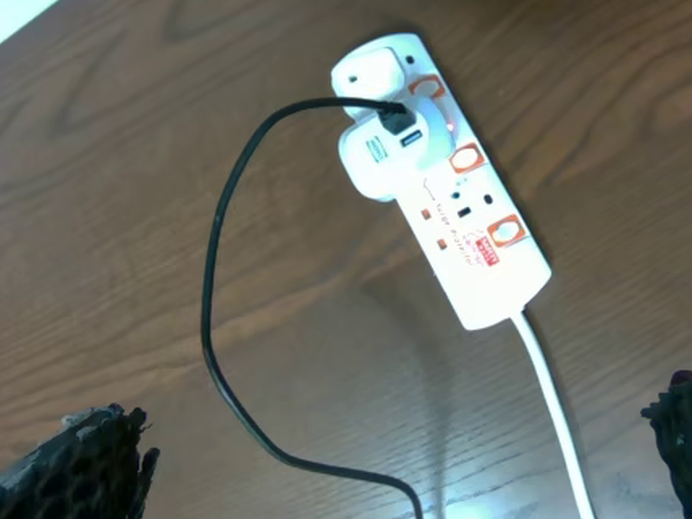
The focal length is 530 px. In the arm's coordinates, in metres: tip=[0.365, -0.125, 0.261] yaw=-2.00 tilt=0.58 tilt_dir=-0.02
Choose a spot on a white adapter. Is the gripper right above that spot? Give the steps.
White adapter: at (417, 162)
Where the gripper would land: (480, 334)
Gap right in the picture ~ -0.033 m
Gap up in the picture ~ 0.105 m
Picture right, in the arm's axes = (cos(yaw), sin(yaw)) = (cos(-2.00), sin(-2.00)) = (-0.416, -0.909)
Picture up, in the arm's axes = (-sin(yaw), cos(yaw)) = (0.909, -0.416)
Move = gap right * picture right + gap up * picture up = -0.033 * (-0.416, -0.909) + 0.105 * (0.909, -0.416) = (0.109, -0.014) m
New position = tip + move = (0.365, -0.125) + (0.109, -0.014) = (0.474, -0.139) m
Length of the move = sqrt(0.109**2 + (-0.014)**2) = 0.110 m
Lined up (within 0.02 m)? 0.110 >= 0.02, so no
